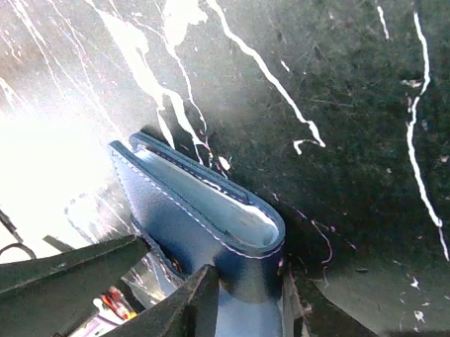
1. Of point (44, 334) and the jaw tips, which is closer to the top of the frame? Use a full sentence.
The jaw tips are closer to the top edge than point (44, 334).
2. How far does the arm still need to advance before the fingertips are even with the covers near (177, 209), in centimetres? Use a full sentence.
Depth-wise, along the approach, the covers near (177, 209) lies in front of the fingers by 1.1 cm.
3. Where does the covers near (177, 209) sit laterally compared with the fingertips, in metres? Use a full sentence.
Centering the tool tip on the covers near (177, 209) calls for a sideways translation of 0.022 m to the left.
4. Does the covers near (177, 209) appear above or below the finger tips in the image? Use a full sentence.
In the image, the covers near (177, 209) is above the finger tips.
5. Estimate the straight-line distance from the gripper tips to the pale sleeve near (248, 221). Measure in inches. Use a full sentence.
The pale sleeve near (248, 221) sits 1.0 in from the gripper's fingertips.
